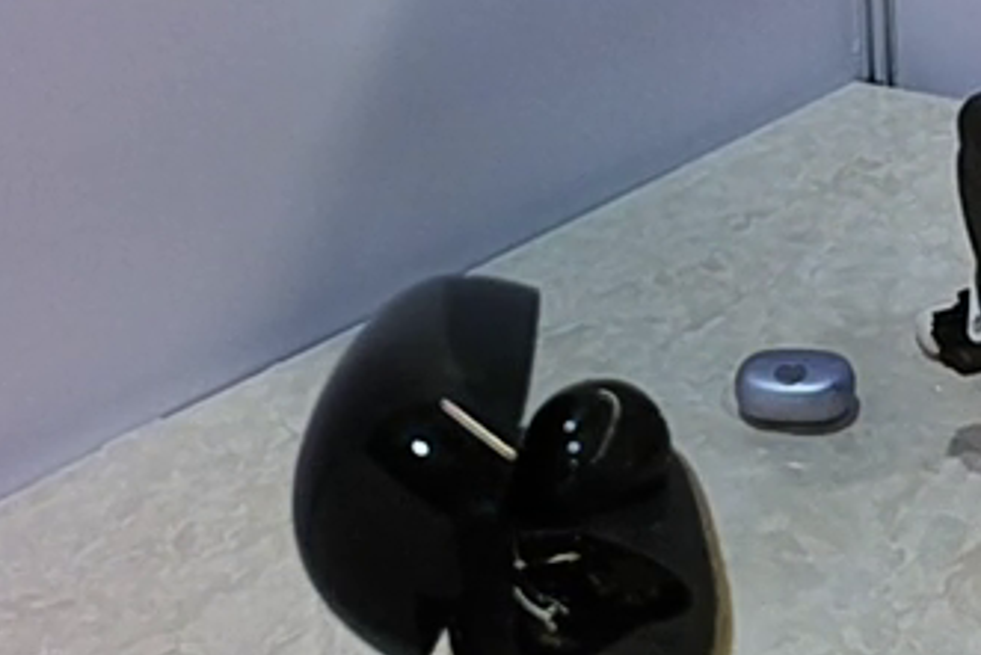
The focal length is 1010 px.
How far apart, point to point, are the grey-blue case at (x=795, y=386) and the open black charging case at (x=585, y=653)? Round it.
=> 45 cm
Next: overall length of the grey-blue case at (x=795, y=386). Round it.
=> 6 cm
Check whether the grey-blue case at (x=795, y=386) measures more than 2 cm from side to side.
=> yes
